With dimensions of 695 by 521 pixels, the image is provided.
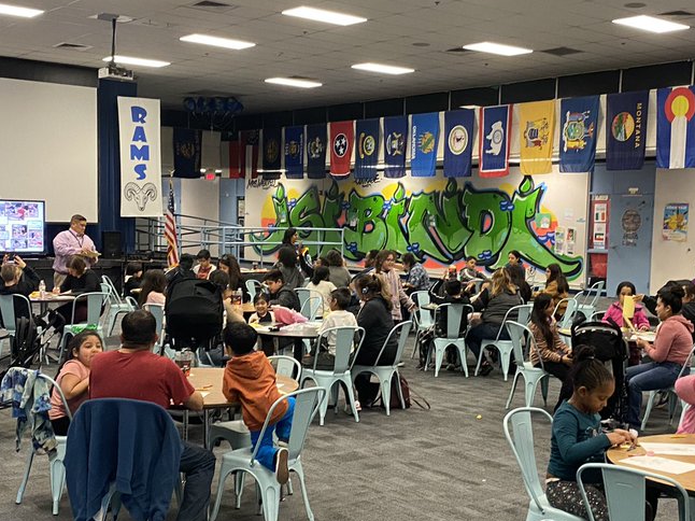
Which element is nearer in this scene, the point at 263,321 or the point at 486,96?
the point at 263,321

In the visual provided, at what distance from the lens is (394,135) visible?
60.3ft

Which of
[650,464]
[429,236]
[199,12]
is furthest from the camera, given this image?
[429,236]

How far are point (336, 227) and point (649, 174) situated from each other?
824 cm

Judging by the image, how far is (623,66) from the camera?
14.7 meters

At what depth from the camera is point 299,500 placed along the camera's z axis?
5.47m

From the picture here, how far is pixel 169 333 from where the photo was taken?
26.2 ft

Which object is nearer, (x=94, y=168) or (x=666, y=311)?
(x=666, y=311)

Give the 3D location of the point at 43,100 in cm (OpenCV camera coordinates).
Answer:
(-498, -261, 1561)

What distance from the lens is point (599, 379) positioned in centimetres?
372

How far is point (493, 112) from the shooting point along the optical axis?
16255 millimetres

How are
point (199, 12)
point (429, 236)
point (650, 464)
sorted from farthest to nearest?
point (429, 236), point (199, 12), point (650, 464)

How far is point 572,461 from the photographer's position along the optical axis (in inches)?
151

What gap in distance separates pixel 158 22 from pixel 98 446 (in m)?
8.78

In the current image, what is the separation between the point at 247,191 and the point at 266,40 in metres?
11.5

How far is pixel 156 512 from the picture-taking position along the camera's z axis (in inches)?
172

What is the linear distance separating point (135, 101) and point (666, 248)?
9.14m

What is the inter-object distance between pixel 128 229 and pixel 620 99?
29.4 feet

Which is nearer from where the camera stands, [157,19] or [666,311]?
[666,311]

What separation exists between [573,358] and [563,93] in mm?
10381

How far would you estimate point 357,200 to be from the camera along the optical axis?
21312 mm

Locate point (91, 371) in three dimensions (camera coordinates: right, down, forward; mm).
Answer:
(-1198, 524, 4424)

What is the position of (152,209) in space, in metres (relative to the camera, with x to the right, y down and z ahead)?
(-3.40, -0.89, 16.49)
